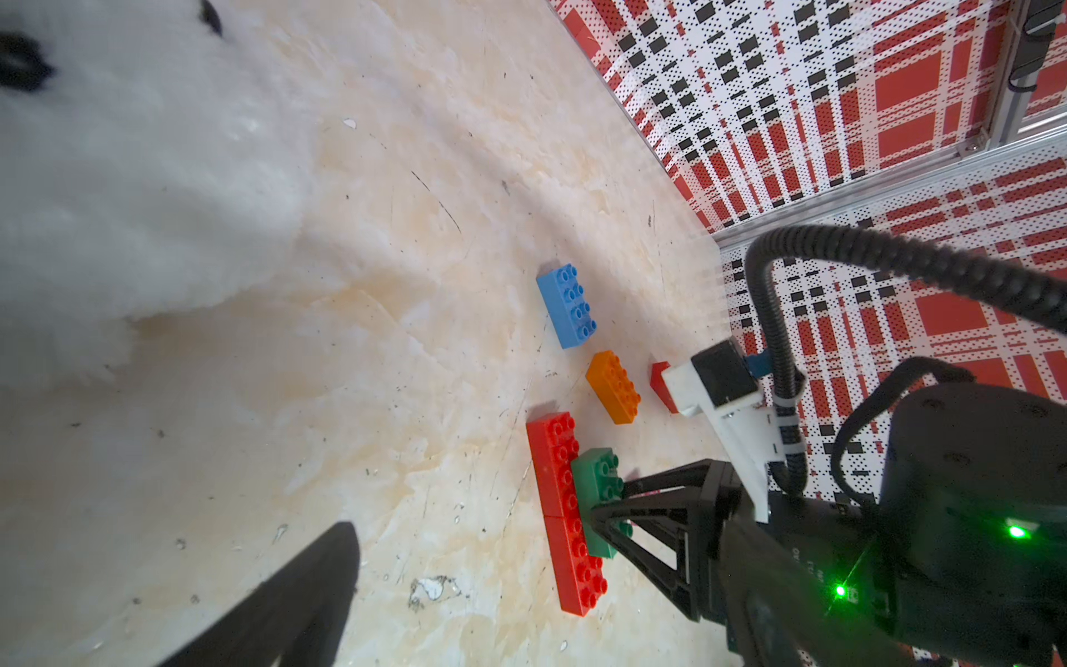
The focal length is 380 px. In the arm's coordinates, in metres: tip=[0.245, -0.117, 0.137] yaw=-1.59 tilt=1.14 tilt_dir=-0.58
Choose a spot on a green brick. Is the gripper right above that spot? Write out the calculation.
Green brick: pixel (598, 484)
Spot straight below the gripper: (333, 525)
Error right in the picture ≈ 0.162 m
Error up in the picture ≈ 0.019 m
Picture right, in the arm's axes = (cos(yaw), sin(yaw)) = (cos(-1.59), sin(-1.59)) = (-0.019, -1.000)
Picture up, in the arm's axes = (-sin(yaw), cos(yaw)) = (1.000, -0.019)
Move = error right × picture right + error up × picture up = 0.162 × (-0.019, -1.000) + 0.019 × (1.000, -0.019) = (0.016, -0.162) m
Target = tip + move = (0.245, -0.117) + (0.016, -0.162) = (0.261, -0.279) m
Length of the move = √(0.016² + (-0.162)²) = 0.163 m
Lined up (within 0.02 m)? 0.163 ≥ 0.02, so no
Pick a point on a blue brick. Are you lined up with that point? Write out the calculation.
Blue brick: pixel (561, 290)
Spot straight below the gripper: (333, 525)
Error right in the picture ≈ 0.143 m
Error up in the picture ≈ 0.163 m
Picture right, in the arm's axes = (cos(yaw), sin(yaw)) = (cos(-1.59), sin(-1.59)) = (-0.019, -1.000)
Picture up, in the arm's axes = (-sin(yaw), cos(yaw)) = (1.000, -0.019)
Move = error right × picture right + error up × picture up = 0.143 × (-0.019, -1.000) + 0.163 × (1.000, -0.019) = (0.160, -0.146) m
Target = tip + move = (0.245, -0.117) + (0.160, -0.146) = (0.405, -0.263) m
Length of the move = √(0.160² + (-0.146)²) = 0.217 m
Lined up (within 0.02 m)? 0.217 ≥ 0.02, so no
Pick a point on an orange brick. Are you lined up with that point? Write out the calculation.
Orange brick: pixel (609, 381)
Spot straight below the gripper: (333, 525)
Error right in the picture ≈ 0.216 m
Error up in the picture ≈ 0.105 m
Picture right, in the arm's axes = (cos(yaw), sin(yaw)) = (cos(-1.59), sin(-1.59)) = (-0.019, -1.000)
Picture up, in the arm's axes = (-sin(yaw), cos(yaw)) = (1.000, -0.019)
Move = error right × picture right + error up × picture up = 0.216 × (-0.019, -1.000) + 0.105 × (1.000, -0.019) = (0.101, -0.218) m
Target = tip + move = (0.245, -0.117) + (0.101, -0.218) = (0.346, -0.335) m
Length of the move = √(0.101² + (-0.218)²) = 0.240 m
Lined up (within 0.02 m)? 0.240 ≥ 0.02, so no
